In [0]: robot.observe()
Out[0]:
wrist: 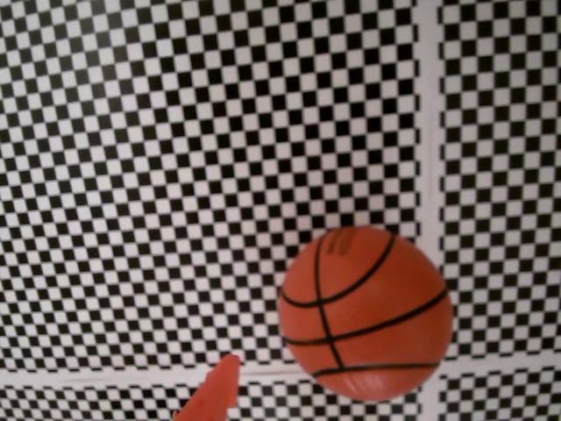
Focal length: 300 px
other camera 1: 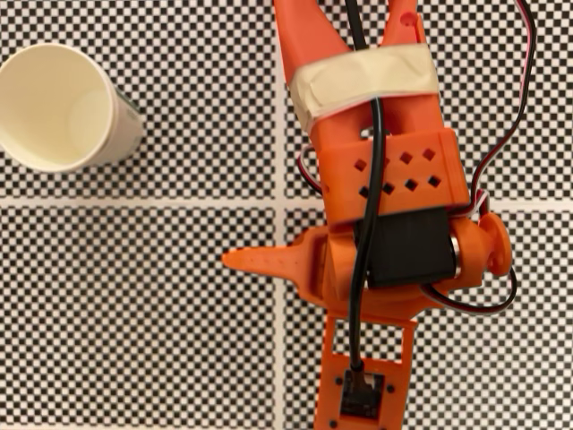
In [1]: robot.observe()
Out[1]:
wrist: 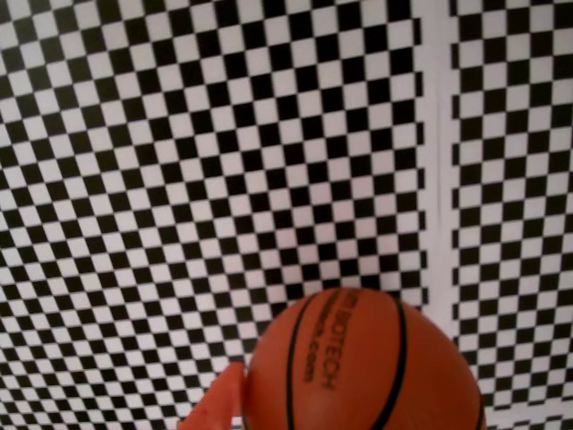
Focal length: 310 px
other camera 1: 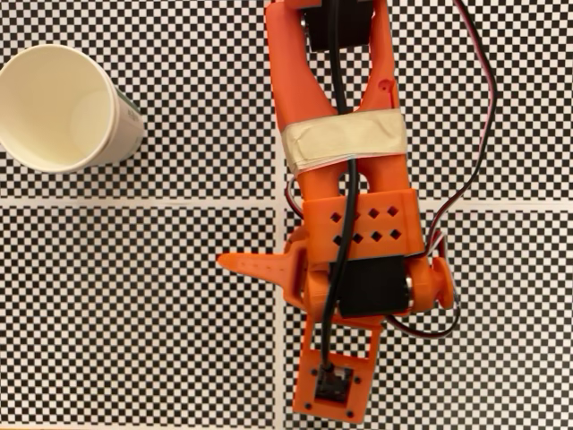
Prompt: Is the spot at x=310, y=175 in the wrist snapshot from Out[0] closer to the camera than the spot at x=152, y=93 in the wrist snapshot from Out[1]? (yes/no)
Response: no

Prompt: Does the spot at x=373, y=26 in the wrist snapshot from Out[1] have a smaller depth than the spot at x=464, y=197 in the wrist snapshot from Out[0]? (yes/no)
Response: yes

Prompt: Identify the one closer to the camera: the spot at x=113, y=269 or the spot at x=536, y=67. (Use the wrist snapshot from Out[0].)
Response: spot at x=536, y=67

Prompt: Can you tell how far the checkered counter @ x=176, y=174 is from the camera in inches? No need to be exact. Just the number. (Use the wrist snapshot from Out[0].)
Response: 6

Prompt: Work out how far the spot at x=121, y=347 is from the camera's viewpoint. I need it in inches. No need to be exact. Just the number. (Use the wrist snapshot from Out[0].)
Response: 7

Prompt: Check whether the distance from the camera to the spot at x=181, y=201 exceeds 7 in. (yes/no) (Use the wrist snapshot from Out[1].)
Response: no

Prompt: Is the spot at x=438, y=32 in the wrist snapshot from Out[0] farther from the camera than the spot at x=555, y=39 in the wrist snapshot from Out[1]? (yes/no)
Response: yes

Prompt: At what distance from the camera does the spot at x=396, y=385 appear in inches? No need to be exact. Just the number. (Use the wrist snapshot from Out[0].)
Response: 4

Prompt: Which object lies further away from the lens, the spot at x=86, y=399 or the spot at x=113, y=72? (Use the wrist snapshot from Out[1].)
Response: spot at x=86, y=399

